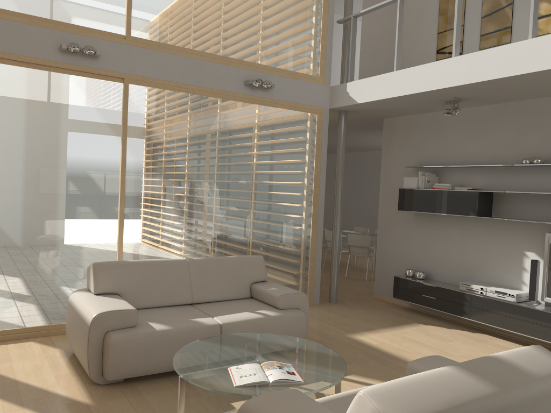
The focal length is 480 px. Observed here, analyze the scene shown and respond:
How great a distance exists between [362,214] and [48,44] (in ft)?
31.7

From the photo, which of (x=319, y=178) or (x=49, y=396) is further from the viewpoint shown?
(x=319, y=178)

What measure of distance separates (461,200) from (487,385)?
4063 millimetres

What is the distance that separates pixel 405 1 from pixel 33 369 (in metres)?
6.47

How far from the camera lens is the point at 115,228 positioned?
16.6 ft

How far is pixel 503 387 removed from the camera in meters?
1.96

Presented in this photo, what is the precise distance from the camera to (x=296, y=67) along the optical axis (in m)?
6.19

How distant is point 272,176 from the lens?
6078 millimetres

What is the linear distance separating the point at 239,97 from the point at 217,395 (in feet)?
11.5

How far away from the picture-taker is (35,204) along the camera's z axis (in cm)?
463

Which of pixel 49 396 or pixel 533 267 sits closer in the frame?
pixel 49 396

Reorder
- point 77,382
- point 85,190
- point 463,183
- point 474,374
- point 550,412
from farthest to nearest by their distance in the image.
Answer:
point 463,183 > point 85,190 > point 77,382 > point 550,412 > point 474,374

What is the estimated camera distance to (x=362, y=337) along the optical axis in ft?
17.0

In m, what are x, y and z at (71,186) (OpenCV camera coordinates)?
(-2.05, -0.20, 4.80)

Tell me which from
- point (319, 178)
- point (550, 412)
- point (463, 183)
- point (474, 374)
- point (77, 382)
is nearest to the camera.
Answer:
point (474, 374)

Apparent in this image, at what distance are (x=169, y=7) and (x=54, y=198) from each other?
239cm

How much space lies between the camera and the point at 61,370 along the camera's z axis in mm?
3900

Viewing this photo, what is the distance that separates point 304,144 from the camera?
6.33 meters

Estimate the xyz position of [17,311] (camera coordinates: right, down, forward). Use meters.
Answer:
(-2.48, 1.01, 4.59)

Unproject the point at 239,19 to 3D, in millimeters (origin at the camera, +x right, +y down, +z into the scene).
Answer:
(-428, -2235, 5704)

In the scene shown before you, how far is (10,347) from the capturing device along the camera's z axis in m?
4.37

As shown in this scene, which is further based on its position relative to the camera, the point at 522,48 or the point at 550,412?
the point at 522,48

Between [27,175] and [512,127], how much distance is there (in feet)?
17.1
